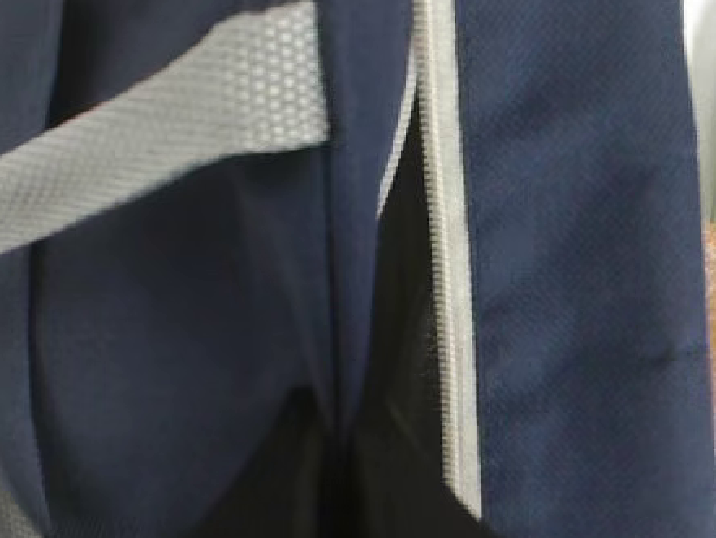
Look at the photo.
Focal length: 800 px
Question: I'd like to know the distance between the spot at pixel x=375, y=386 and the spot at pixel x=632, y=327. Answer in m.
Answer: 0.049 m

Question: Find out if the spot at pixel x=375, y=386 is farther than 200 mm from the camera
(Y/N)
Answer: N

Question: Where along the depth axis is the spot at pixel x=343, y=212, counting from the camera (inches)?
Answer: 4.0 in

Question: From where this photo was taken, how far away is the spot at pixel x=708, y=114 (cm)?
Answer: 37.9 cm

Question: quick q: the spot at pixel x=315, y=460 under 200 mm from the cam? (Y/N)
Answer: Y

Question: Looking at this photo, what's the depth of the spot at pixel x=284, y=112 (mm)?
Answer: 98 mm

